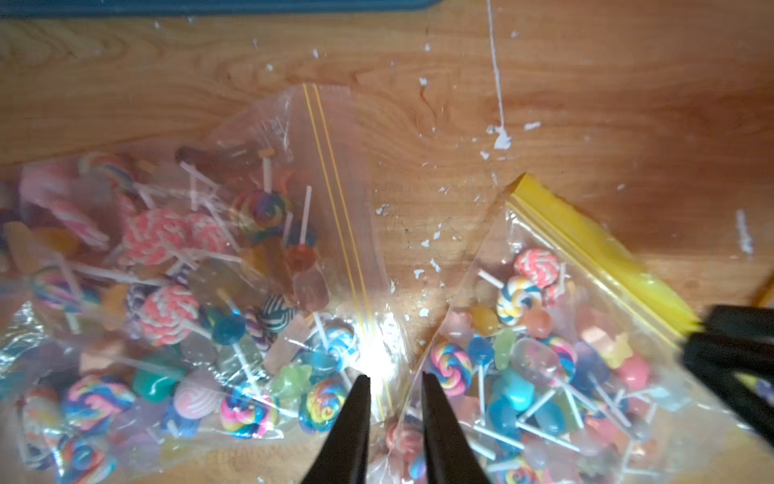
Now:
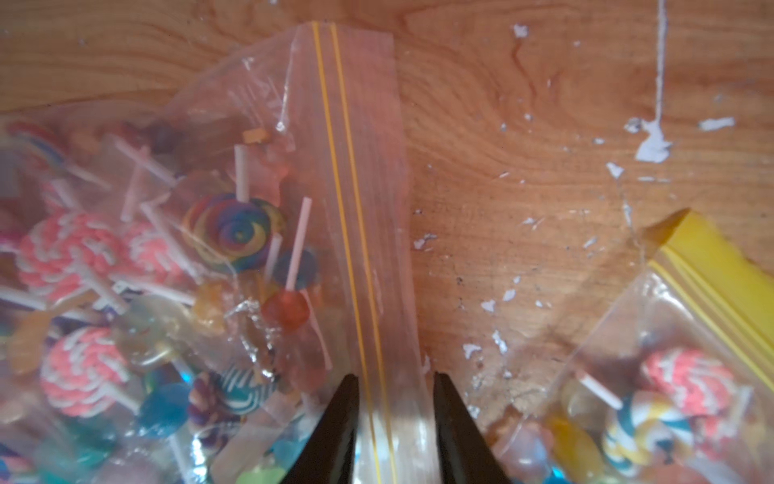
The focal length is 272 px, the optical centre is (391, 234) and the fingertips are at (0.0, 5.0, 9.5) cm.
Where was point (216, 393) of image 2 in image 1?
[259, 318]
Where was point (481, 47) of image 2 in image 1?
[402, 91]
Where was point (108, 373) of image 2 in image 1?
[185, 313]
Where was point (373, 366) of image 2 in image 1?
[360, 293]
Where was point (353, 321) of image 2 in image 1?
[344, 264]
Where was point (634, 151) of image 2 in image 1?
[493, 144]
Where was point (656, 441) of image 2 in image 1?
[521, 300]
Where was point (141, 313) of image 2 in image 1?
[206, 270]
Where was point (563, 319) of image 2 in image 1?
[469, 245]
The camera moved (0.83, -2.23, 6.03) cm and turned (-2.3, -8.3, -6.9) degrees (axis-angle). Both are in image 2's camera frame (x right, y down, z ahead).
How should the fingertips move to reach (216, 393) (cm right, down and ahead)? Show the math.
In image 1: (259, 318)
Lens distortion: small
Without the rotation = (259, 318) rotated by (2.3, 8.3, 6.9) degrees = (298, 289)
Disparity in y = 289 - 393 = -104 px
Pixels from centre = 289 - 234 = 55 px
Depth = (focal length * move down - pixels from centre * move ahead) / disparity = (272 * (-2.23) - 55 * 6.03) / (-104) = (-606.56 - 331.65) / (-104) = -938.21 / (-104) = 9.0 cm
Right of the camera: about -5.8 cm
Down from the camera: about 5.0 cm
From the fingertips = (right, down, depth) - fingertips = (-5.8, 5.0, 9.0) - (0.0, 5.0, 9.5) = (-5.8, 0.0, -0.5) cm
Is that point where the fingertips would close? no
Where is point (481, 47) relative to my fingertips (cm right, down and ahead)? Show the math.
In image 1: (402, 91)
Lens distortion: small, but non-square pixels can throw off triangulation
Depth by eye: about 9.4 cm
Right of the camera: about 3.1 cm
Down from the camera: about -6.0 cm
From the fingertips = (right, down, depth) - fingertips = (3.1, -6.0, 9.4) - (0.0, 5.0, 9.5) = (3.1, -11.0, -0.1) cm
Is that point where the fingertips would close? no
